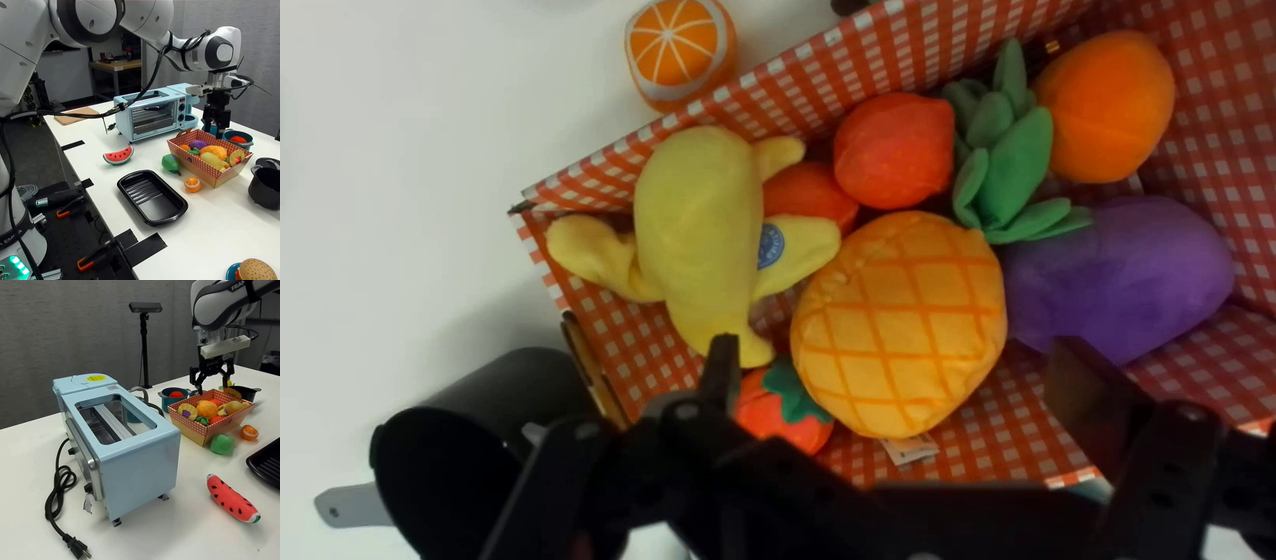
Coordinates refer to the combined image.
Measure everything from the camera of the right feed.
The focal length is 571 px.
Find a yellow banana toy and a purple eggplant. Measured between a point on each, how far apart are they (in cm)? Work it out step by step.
Yellow banana toy: at (699, 233), depth ≈ 19.7 cm
Purple eggplant: at (1128, 273), depth ≈ 21.0 cm
Gap across the image ≈ 15.6 cm
Depth gap = 21.0 − 19.7 = 1.3 cm
Straight-line distance = √(gap across the image² + depth gap²) = √(15.6² + 1.3²) = 15.7 cm
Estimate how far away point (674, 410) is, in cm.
11.4
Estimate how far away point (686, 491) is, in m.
0.116
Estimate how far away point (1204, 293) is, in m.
0.206
